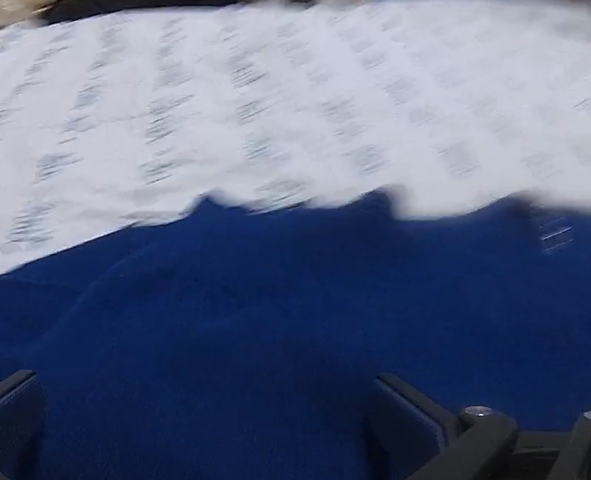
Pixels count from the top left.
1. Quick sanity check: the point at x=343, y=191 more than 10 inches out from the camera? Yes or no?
Yes
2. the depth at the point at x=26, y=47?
20.6 inches
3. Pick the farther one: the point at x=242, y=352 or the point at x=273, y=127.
The point at x=273, y=127
